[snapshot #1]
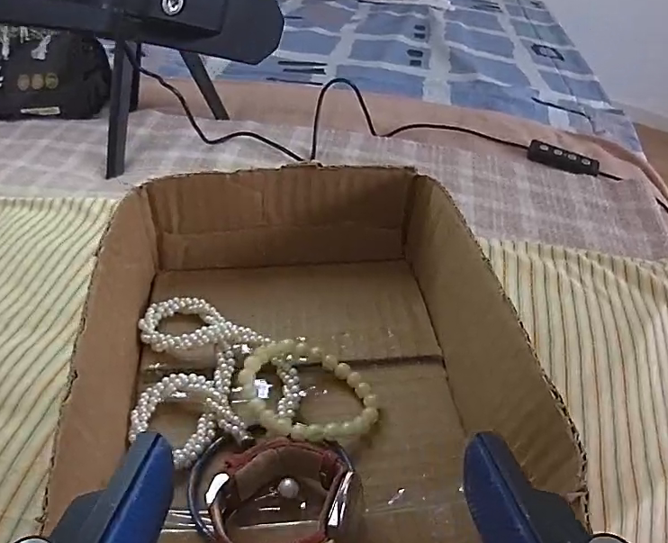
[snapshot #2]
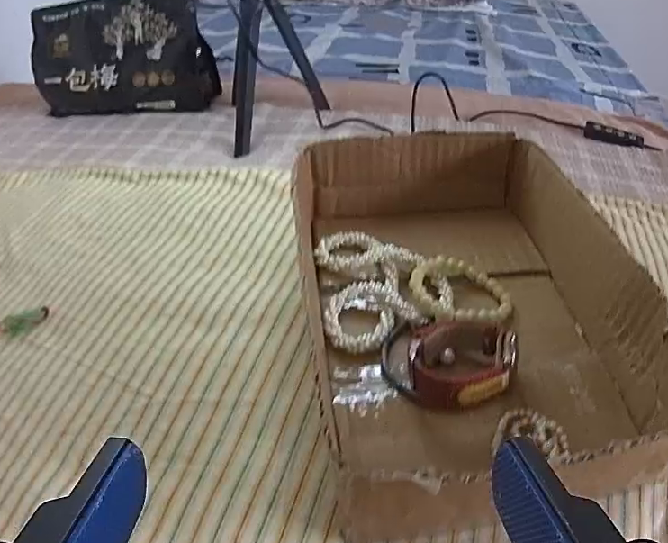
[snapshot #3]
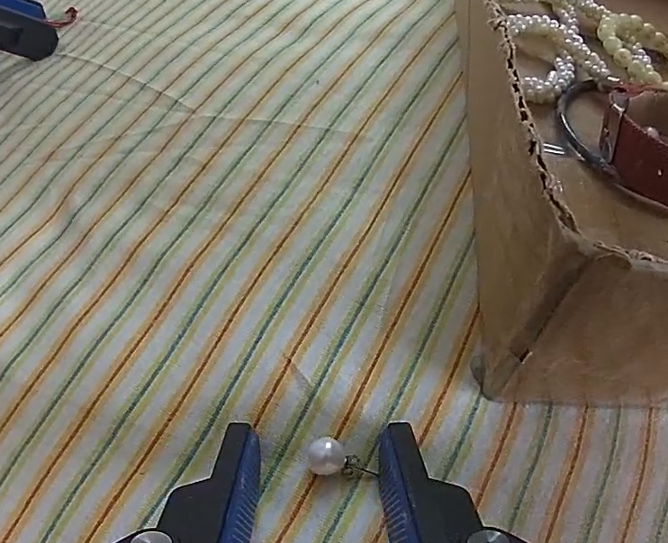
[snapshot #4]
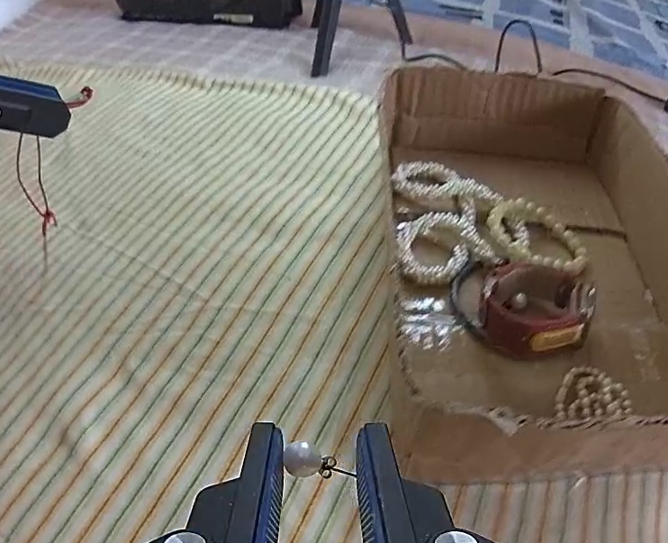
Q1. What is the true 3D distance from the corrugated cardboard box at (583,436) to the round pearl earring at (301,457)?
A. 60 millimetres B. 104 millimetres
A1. B

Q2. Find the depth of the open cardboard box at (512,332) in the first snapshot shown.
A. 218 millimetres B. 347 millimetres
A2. A

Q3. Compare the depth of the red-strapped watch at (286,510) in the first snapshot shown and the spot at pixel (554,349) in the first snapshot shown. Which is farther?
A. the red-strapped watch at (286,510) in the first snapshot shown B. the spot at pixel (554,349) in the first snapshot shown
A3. B

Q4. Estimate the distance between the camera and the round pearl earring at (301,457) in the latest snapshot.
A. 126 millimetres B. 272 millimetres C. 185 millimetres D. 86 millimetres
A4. A

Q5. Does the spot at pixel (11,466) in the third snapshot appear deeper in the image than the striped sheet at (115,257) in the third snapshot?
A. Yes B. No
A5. B

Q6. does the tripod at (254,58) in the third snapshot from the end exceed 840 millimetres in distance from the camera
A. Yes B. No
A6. B

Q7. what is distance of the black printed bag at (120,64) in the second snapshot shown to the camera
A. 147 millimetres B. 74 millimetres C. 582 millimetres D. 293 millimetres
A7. C

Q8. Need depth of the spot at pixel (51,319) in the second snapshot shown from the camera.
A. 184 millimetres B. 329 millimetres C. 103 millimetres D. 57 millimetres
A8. B

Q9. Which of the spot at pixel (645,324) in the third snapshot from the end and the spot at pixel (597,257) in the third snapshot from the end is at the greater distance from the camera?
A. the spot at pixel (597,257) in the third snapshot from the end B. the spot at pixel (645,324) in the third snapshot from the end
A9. A

